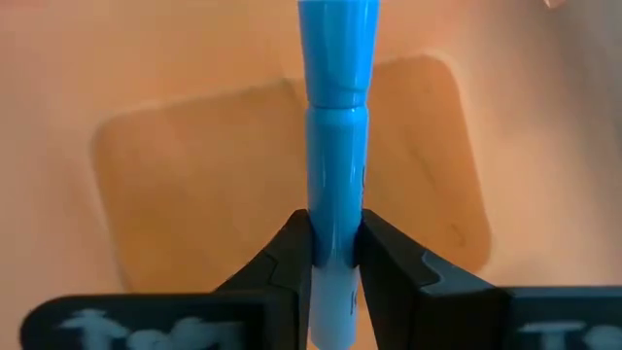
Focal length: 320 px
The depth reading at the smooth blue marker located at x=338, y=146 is 8.2 cm.
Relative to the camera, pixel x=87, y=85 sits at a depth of 13.2 cm.
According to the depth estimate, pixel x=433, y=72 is 14.8 cm from the camera.
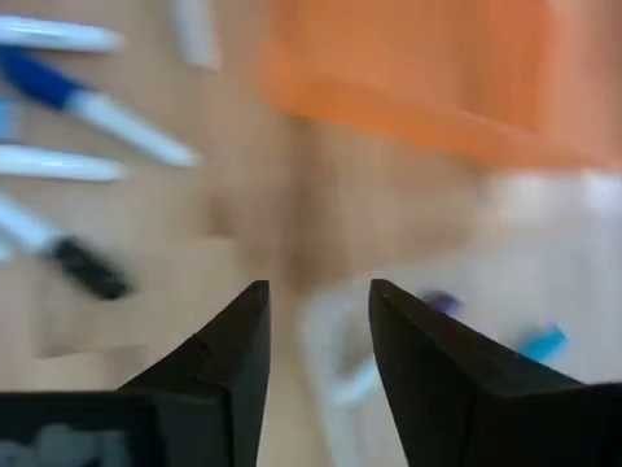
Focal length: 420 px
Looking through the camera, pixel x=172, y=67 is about 19.1 cm away.
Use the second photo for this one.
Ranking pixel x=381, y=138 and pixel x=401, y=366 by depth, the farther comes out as pixel x=381, y=138.
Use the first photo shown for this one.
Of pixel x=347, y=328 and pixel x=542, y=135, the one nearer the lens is pixel x=347, y=328.
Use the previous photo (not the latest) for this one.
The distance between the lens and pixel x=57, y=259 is 12.9 cm.
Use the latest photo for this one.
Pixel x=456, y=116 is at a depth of 23.7 cm.
